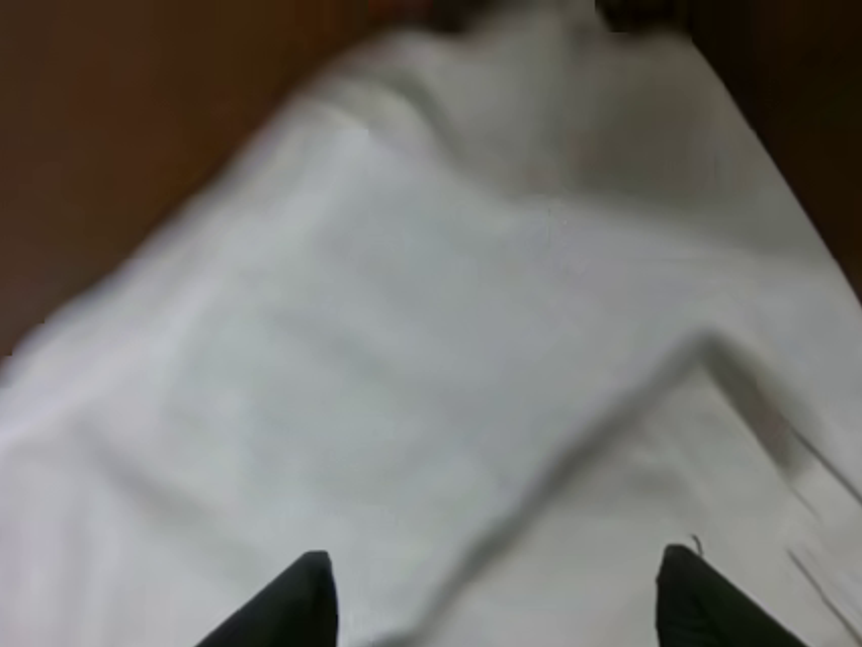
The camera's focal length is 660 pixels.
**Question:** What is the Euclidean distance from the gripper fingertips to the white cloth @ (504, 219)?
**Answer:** 116 mm

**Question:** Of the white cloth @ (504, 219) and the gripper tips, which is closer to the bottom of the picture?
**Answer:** the gripper tips

